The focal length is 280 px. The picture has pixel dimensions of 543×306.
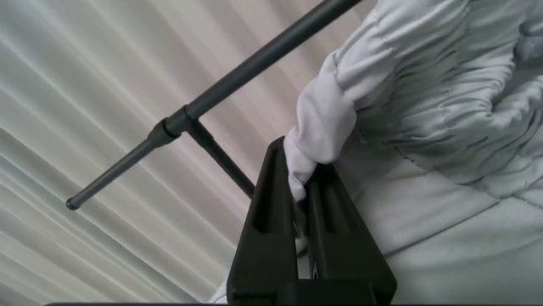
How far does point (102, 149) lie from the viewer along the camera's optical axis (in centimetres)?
135.2

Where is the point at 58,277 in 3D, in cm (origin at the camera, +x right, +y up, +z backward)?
(-144.5, -82.9, -188.1)

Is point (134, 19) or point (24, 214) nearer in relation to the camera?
point (134, 19)

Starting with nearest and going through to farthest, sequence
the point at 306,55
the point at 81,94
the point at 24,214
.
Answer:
the point at 306,55 < the point at 81,94 < the point at 24,214

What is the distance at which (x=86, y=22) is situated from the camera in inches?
38.18

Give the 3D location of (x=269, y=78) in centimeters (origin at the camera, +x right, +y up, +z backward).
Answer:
(0.4, 27.7, -97.8)

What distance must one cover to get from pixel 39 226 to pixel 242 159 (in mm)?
1427

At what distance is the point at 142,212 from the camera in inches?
59.73

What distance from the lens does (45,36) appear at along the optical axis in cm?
103.8

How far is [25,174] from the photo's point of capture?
4.772 feet

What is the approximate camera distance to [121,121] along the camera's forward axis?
122.0 cm

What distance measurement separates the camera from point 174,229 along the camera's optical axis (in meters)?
1.549

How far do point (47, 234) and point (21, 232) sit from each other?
16.1 cm

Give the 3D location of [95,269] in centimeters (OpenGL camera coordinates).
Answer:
(-117.1, -76.6, -185.4)

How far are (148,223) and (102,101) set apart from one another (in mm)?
731

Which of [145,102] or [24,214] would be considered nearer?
[145,102]

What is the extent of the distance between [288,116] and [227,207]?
59.9cm

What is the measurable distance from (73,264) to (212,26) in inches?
72.92

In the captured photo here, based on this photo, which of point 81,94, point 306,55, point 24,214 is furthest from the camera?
point 24,214

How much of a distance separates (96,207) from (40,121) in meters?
0.534

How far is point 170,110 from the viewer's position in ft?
3.738

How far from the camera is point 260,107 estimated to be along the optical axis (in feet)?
3.456
